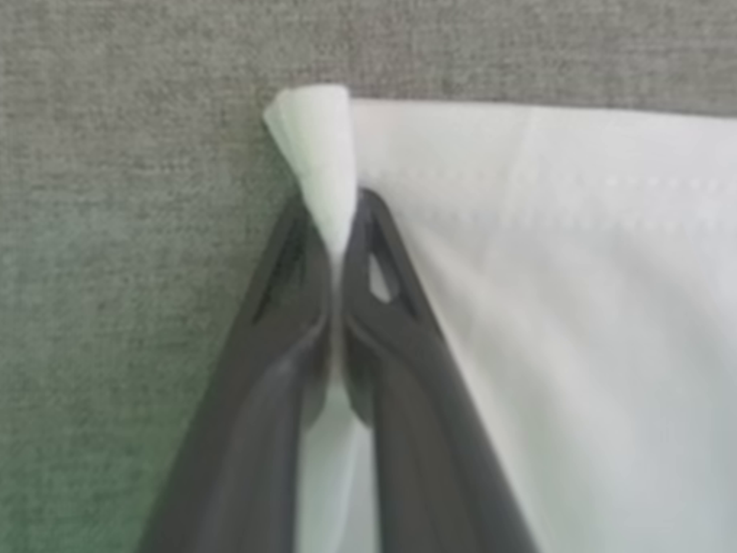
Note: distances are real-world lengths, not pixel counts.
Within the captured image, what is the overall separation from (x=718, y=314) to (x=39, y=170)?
0.314 feet

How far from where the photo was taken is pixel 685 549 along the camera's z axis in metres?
0.11

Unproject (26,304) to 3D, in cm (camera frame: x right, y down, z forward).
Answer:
(-4.5, 0.4, 9.2)

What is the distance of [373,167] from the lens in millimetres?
99

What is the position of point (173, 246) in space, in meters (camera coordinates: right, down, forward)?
(-0.026, -0.004, 0.094)

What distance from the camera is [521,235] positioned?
102 mm

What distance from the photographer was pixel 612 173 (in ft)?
0.34

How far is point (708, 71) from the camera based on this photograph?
10.7 centimetres

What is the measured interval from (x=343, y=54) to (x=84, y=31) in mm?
36

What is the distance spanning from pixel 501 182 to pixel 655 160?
2.3 centimetres

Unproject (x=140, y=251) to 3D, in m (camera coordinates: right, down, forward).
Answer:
(-0.031, -0.003, 0.094)

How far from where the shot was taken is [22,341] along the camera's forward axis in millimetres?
93

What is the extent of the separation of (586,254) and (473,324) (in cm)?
1.9

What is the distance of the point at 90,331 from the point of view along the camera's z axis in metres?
0.09

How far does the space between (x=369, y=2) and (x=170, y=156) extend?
35mm

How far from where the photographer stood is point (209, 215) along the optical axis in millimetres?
95

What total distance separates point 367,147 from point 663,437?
2.27 inches

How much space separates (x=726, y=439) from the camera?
0.355ft
